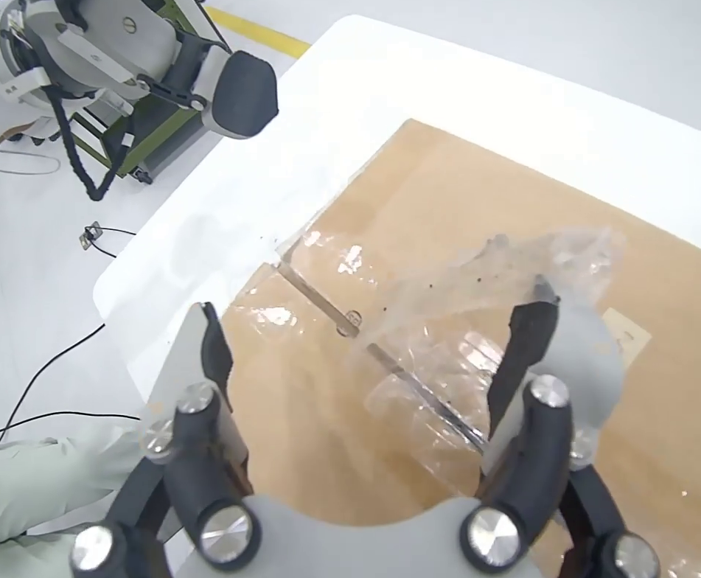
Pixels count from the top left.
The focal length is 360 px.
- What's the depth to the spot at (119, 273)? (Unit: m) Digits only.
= 0.519
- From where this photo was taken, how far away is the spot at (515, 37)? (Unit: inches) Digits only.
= 48.4
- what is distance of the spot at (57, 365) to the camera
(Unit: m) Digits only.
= 1.377
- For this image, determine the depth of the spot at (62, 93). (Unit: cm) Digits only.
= 23.0
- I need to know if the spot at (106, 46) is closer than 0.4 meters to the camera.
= Yes
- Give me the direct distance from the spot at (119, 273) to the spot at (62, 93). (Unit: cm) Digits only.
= 34.0
